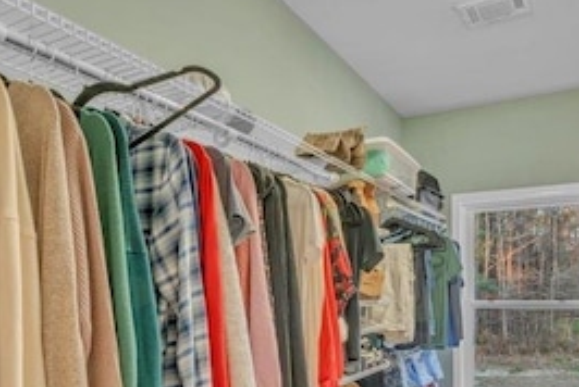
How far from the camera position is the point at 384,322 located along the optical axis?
201cm

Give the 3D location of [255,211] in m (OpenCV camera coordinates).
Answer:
(-0.06, 0.06, 1.14)

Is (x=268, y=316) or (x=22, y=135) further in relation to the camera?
(x=268, y=316)

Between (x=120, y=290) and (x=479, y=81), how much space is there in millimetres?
2947

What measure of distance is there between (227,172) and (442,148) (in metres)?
2.91

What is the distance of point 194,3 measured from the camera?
2024mm

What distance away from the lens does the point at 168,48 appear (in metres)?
1.88

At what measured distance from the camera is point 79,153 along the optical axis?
0.85 m

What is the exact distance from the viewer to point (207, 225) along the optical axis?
0.99 meters

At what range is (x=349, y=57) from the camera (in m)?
3.03

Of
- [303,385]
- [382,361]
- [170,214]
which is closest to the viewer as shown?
[170,214]

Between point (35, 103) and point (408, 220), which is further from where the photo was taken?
point (408, 220)

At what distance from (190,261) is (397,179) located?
1.76m

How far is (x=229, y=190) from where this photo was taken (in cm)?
108

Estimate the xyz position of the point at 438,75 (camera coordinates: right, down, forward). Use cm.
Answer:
(95, -69, 316)

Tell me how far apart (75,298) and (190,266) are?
22cm

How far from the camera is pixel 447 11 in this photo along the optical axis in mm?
2521

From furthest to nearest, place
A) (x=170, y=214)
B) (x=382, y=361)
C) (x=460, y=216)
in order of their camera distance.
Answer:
(x=460, y=216)
(x=382, y=361)
(x=170, y=214)

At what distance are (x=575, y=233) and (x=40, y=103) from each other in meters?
3.25

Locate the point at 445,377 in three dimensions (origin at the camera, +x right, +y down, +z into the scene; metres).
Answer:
(1.16, 1.36, 3.33)

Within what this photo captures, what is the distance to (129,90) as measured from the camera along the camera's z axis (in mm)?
958

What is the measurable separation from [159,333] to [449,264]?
2336 mm

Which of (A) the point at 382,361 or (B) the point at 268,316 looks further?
(A) the point at 382,361
